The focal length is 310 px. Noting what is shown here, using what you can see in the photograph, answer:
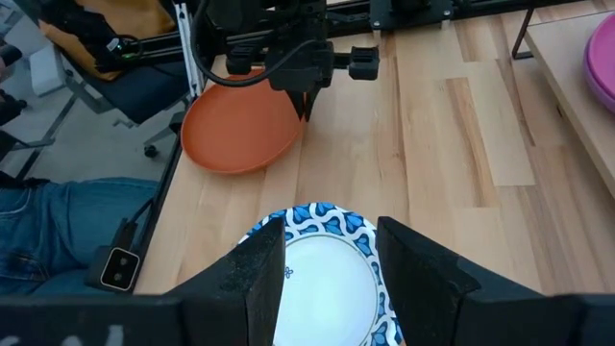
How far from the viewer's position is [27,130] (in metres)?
2.10

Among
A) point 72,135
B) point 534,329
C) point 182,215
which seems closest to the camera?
point 534,329

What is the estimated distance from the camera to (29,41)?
2.03 metres

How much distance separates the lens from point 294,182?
412 mm

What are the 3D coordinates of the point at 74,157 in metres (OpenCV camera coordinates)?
(-1.376, -0.111, 1.839)

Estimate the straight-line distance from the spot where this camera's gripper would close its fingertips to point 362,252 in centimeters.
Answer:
22.8

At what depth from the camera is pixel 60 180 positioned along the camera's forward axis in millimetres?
1760

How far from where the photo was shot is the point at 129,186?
1.915 feet

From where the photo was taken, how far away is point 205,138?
0.48 meters

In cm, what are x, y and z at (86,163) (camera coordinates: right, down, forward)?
(-125.8, -6.8, 177.9)

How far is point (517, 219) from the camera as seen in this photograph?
32.4 cm

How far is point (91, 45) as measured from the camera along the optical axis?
24.31 inches

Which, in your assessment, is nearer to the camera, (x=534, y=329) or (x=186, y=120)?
(x=534, y=329)

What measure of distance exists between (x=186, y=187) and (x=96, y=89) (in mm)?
1034

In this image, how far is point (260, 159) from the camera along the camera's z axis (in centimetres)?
43.3

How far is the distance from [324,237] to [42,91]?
114.9 cm

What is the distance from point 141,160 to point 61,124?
85.5 centimetres

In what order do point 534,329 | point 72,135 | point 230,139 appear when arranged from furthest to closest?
point 72,135, point 230,139, point 534,329

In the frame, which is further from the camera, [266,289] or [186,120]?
[186,120]

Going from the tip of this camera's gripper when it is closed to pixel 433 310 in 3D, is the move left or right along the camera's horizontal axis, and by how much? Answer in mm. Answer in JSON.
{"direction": "right", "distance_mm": 18}

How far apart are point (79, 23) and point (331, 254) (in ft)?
2.04

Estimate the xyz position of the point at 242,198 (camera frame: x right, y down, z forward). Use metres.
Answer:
(-0.084, 0.030, 0.417)

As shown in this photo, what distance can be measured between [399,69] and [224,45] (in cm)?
33.5

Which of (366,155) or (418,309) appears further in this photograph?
(366,155)

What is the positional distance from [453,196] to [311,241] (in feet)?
0.55

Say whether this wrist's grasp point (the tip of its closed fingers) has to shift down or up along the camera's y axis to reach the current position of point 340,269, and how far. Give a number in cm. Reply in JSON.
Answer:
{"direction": "down", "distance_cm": 8.1}

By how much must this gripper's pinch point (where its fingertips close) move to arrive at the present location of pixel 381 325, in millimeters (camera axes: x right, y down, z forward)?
(57, 114, 166)
